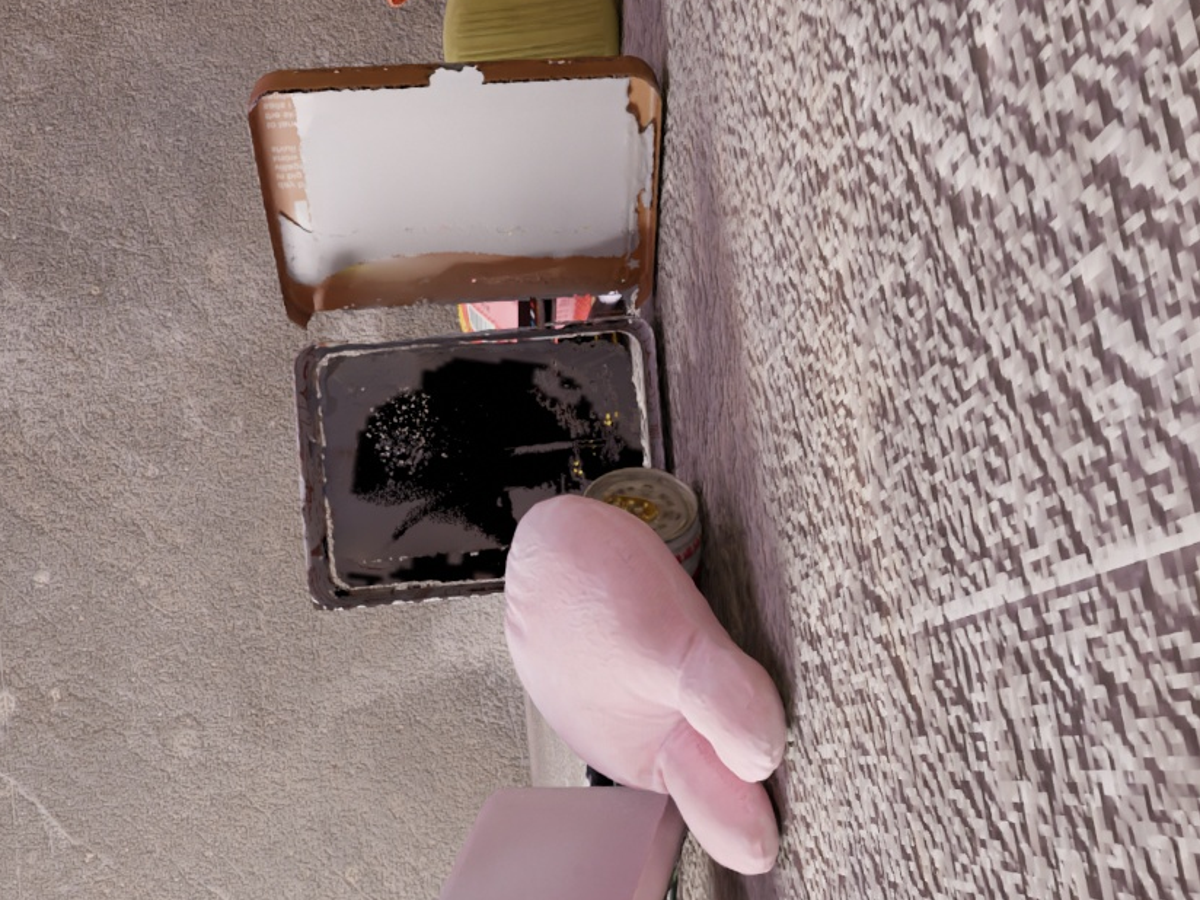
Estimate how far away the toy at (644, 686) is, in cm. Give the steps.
Edges: (515, 529), (776, 861)
Real span ≈ 15.9 cm
Span in pixels = √((776 − 515)² + (861 − 529)²) = 422 px
Focal length ≈ 1340 px
Depth = focal length × real span / span in pixels = 1340 × 15.9 / 422 = 50.5 cm
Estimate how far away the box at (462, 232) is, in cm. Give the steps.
Edges: (455, 63), (455, 599)
Real span ≈ 25.5 cm
Span in pixels = 599 − 63 = 536 px
Depth = focal length × real span / span in pixels = 1340 × 25.5 / 536 = 63.8 cm
